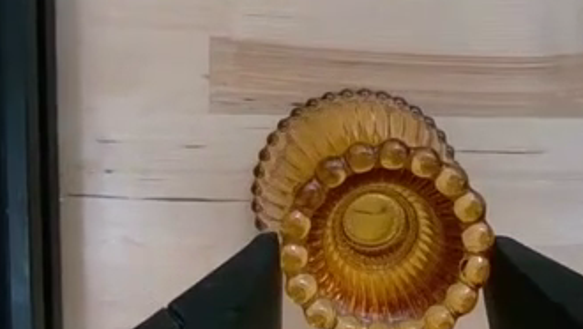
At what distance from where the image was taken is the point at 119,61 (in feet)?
0.626

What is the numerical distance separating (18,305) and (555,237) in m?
0.172

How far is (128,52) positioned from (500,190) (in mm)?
131

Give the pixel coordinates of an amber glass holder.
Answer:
(373, 218)

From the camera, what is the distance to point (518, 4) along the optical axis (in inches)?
7.21

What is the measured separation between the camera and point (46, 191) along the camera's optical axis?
7.38 inches

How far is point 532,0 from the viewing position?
0.183 meters

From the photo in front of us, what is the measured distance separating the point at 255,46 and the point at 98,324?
0.106 meters

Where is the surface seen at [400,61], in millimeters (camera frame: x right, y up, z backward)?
(36, 34, -186)

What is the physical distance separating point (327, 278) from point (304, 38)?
102 mm

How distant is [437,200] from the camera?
0.330 ft

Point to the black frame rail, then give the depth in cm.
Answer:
[0, 115], 17.7 cm

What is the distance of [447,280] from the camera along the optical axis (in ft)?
0.330

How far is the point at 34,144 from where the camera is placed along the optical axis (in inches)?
7.05

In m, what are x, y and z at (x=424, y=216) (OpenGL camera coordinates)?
(0.025, -0.010, -0.105)

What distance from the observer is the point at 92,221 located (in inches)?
7.63
